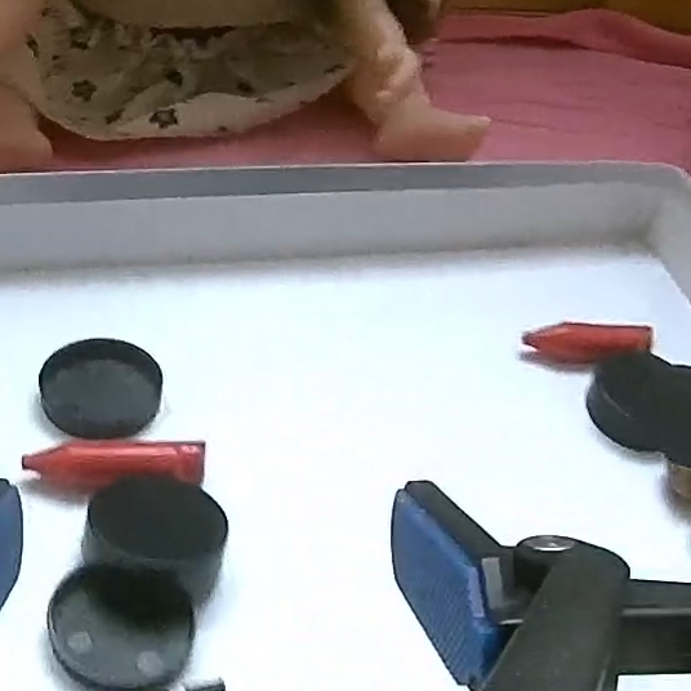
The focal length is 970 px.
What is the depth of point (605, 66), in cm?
46.4
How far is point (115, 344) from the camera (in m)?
0.269
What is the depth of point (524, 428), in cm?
26.8
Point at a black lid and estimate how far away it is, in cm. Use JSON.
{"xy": [123, 628], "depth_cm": 20.2}
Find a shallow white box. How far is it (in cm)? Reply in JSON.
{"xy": [219, 203], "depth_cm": 30.3}
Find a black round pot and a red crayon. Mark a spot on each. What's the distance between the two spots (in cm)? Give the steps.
Black round pot: pixel (157, 538), depth ~ 21.4 cm
Red crayon: pixel (116, 460), depth ~ 23.3 cm
Gap across the image ~ 1.8 cm
Depth gap = 23.3 - 21.4 = 1.9 cm
Total distance = sqrt(gap across the image**2 + depth gap**2) = sqrt(1.8**2 + 1.9**2) = 2.6 cm
